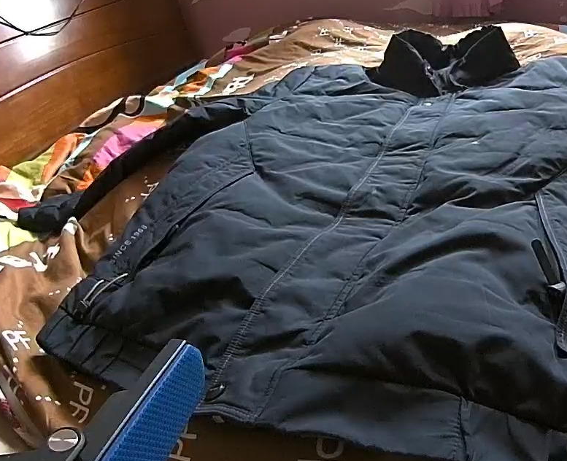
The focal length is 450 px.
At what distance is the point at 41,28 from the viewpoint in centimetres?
103.6

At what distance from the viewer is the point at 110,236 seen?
1.662ft

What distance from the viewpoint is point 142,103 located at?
98.1 cm

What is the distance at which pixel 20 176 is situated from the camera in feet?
2.596

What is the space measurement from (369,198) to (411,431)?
0.809 ft

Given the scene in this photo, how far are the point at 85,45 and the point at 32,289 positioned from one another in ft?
3.394

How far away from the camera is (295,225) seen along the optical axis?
0.378 m

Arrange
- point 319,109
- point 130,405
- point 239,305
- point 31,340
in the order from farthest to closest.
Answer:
point 319,109 → point 31,340 → point 239,305 → point 130,405

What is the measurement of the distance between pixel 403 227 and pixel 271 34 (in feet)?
3.848

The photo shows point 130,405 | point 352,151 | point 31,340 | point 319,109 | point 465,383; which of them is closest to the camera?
point 130,405

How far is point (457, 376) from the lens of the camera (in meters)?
0.195

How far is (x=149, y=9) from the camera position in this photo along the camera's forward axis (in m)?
1.465

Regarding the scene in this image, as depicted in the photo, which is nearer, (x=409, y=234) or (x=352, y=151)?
(x=409, y=234)

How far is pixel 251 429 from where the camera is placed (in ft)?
0.776

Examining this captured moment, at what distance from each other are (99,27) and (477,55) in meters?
1.162

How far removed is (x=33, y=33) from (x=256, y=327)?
45.61 inches

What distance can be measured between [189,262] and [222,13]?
1.581m

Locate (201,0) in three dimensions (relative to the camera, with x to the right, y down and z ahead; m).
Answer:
(-0.375, -0.908, 1.639)

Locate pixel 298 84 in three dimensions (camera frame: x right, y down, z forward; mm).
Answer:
(17, -220, 662)

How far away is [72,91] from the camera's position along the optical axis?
3.818 ft

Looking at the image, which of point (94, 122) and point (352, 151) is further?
point (94, 122)

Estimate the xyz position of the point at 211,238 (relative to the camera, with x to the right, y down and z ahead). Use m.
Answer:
(-0.060, 0.007, 0.368)

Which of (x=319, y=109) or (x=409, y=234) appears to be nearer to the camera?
(x=409, y=234)
